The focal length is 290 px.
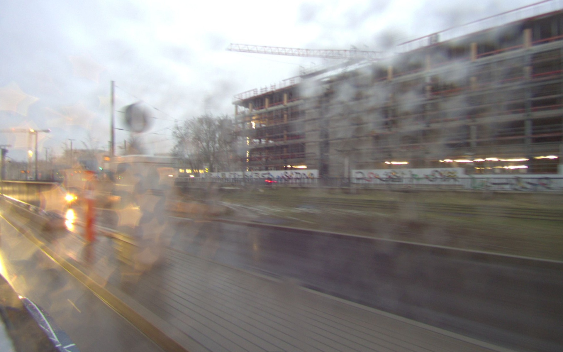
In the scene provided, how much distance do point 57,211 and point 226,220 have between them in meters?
5.09

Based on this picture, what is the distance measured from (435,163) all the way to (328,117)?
20614 millimetres

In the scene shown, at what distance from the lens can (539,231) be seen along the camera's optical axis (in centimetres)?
779

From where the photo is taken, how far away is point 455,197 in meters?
22.4

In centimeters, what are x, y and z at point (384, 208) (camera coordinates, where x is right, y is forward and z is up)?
(576, 1564, -171)

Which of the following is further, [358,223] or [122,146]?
[122,146]

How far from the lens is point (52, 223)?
8.18 metres

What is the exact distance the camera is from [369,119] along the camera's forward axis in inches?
1857

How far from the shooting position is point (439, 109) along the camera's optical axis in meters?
43.1

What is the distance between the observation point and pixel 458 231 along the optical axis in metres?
7.45

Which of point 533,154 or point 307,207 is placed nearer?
point 307,207

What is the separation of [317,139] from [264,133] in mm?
14272

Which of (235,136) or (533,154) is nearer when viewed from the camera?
(533,154)

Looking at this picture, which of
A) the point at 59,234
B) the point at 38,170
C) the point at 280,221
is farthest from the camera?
the point at 38,170

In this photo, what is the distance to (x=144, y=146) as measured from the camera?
73.7ft

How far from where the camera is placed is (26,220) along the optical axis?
10.5 meters

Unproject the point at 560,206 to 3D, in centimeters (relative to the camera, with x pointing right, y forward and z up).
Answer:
(1570, 1621, -168)

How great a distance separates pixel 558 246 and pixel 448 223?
10.9ft

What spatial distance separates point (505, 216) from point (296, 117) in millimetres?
55894

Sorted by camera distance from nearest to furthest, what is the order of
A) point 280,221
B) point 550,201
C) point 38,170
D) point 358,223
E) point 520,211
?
point 358,223, point 280,221, point 520,211, point 550,201, point 38,170

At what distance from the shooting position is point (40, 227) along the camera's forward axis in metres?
8.48

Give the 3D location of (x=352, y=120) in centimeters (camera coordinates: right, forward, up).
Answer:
(1258, 4926, 887)

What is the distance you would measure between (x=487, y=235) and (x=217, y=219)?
29.1 ft
